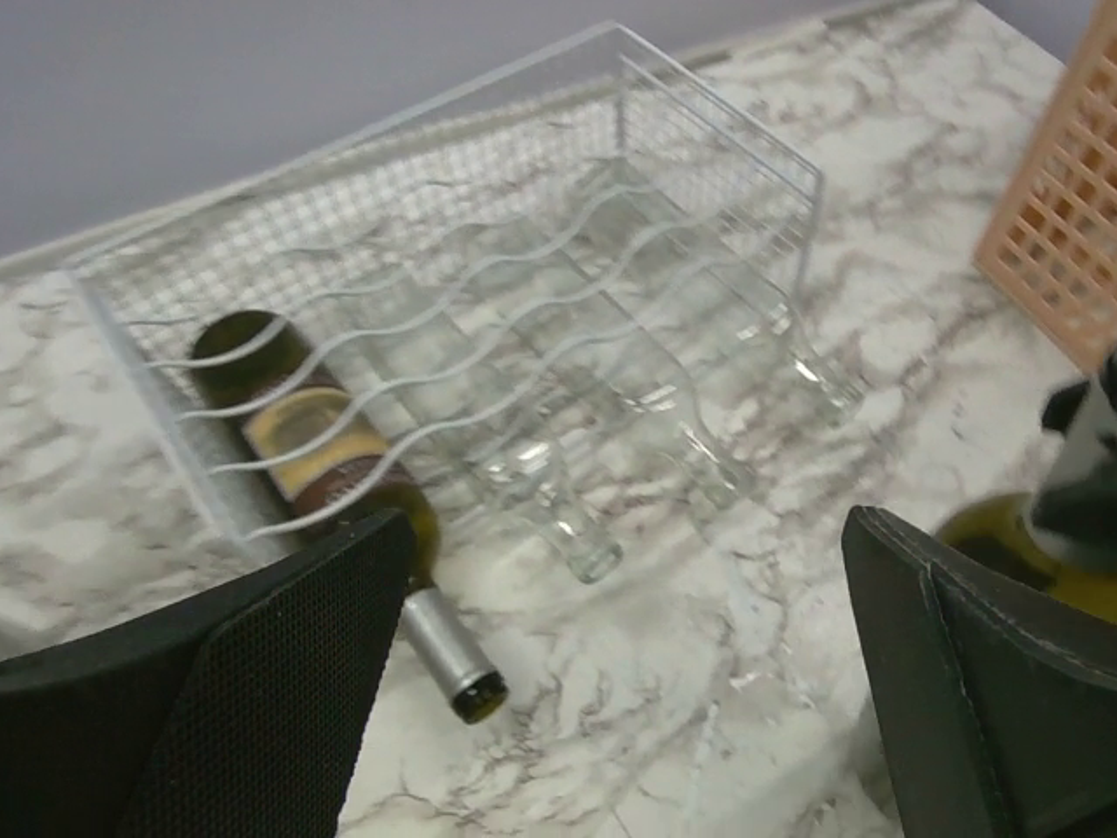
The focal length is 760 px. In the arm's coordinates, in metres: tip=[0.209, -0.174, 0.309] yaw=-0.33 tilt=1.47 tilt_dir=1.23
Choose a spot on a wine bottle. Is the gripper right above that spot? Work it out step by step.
Wine bottle: pixel (1051, 542)
Where the gripper would land: (633, 784)
Error right in the picture ≈ 0.109 m
Error up in the picture ≈ 0.015 m
Picture right, in the arm's axes = (cos(yaw), sin(yaw)) = (cos(-0.33), sin(-0.33)) = (0.946, -0.324)
Picture up, in the arm's axes = (-sin(yaw), cos(yaw)) = (0.324, 0.946)
Move = error right × picture right + error up × picture up = 0.109 × (0.946, -0.324) + 0.015 × (0.324, 0.946) = (0.108, -0.021) m
Target = tip + move = (0.209, -0.174) + (0.108, -0.021) = (0.317, -0.195) m
Distance to move = √(0.108² + (-0.021)²) = 0.110 m
Lined up (within 0.02 m)? 0.110 ≥ 0.02, so no
